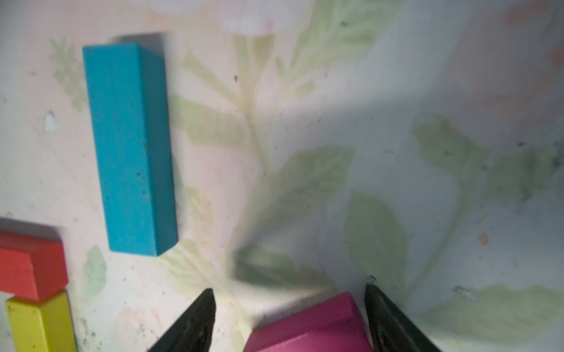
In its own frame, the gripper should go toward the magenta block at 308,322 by 1.2 cm to the right and 1.1 cm down.
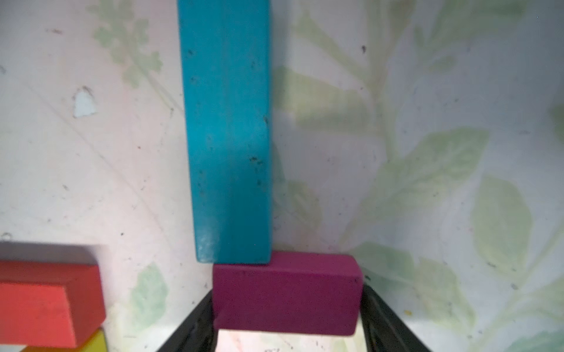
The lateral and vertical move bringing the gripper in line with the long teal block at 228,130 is 2.0 cm to the left and 7.2 cm up.
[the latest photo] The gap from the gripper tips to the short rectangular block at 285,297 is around 1.9 cm.
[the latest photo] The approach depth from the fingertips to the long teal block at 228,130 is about 0.6 cm.
